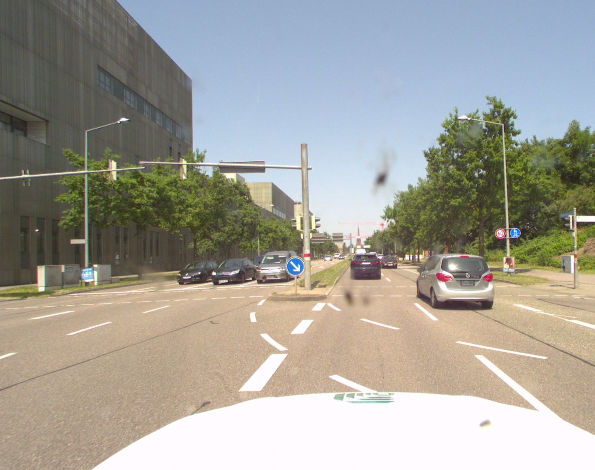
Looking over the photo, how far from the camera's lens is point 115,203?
27.6 m

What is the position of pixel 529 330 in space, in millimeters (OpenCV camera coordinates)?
(4579, 1862, 6636)

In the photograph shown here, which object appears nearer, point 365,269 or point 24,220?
point 365,269

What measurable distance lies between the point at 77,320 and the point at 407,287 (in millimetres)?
12188

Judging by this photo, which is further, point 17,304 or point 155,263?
point 155,263

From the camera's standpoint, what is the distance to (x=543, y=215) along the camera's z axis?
3571 centimetres

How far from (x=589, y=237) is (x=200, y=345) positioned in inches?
1313

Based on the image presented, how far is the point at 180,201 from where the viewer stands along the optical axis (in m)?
32.0

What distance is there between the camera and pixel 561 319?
301 inches

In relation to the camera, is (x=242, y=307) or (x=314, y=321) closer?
(x=314, y=321)

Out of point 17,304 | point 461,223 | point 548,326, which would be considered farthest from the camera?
point 461,223

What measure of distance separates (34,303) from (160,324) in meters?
11.6

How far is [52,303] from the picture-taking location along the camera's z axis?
16860 millimetres

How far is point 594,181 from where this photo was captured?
35658 mm

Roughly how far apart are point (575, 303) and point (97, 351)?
1245 centimetres

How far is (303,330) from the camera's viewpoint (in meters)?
7.40

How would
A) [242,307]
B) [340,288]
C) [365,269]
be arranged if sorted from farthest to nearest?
[365,269] > [340,288] > [242,307]

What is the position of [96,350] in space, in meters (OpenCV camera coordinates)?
(-3.32, 1.94, 6.92)

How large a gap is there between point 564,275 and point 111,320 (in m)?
22.4

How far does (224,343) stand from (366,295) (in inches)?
325

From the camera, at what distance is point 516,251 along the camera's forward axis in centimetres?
3563

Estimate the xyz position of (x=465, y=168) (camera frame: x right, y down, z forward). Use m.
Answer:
(11.85, -4.59, 24.73)

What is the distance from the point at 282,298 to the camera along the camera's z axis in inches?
488
